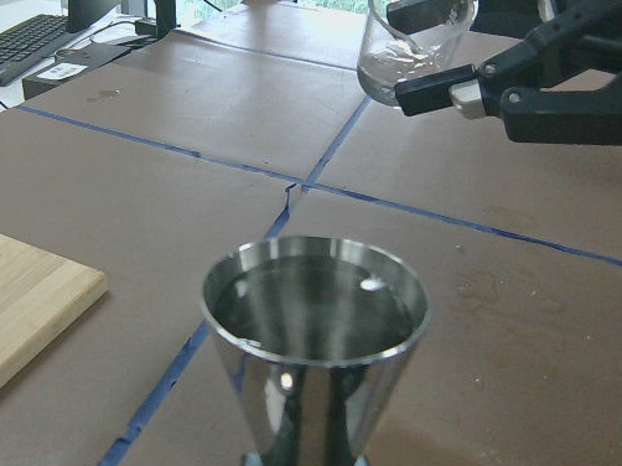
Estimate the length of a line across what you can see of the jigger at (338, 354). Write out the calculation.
Physical size: about 3.6 cm
Endpoints: (219, 354), (410, 354)
Size in pixels = 410 - 219 = 191 px
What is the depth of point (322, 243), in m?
0.14
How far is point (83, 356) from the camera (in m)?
0.39
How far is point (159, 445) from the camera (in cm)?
33.7
